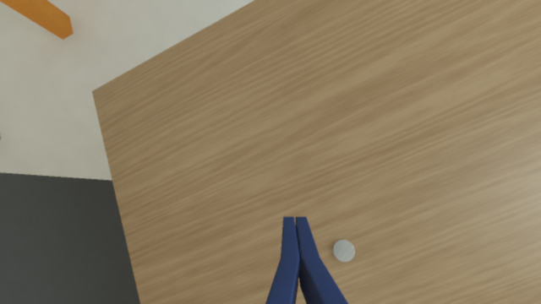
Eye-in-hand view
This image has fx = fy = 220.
How much distance lies between the coin @ (343, 250) and the spot at (486, 287), point to point in centimeters? Answer: 11.5 cm
Based on this photo, what's the distance between the spot at (468, 180) and the spot at (354, 296) in centimeters? Answer: 14.8 cm
How far is the spot at (276, 210) from where the picture was taken in centimeters? Answer: 22.9 cm
